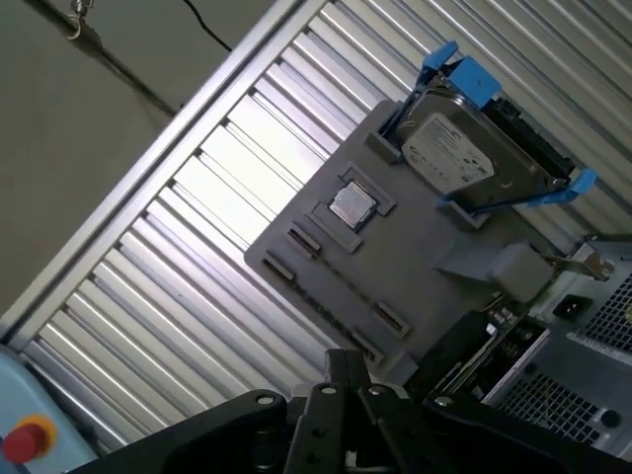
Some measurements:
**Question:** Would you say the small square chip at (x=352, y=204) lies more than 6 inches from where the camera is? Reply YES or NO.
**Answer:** YES

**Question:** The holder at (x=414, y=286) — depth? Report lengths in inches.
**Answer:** approximately 14.5 inches

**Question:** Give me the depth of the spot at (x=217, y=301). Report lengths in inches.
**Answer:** approximately 14.8 inches

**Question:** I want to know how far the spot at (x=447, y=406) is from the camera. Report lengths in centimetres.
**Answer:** approximately 10.4 centimetres

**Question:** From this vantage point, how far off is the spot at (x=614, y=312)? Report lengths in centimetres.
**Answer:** approximately 30.3 centimetres

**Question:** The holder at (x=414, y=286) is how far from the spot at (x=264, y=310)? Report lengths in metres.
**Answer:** approximately 0.145 metres

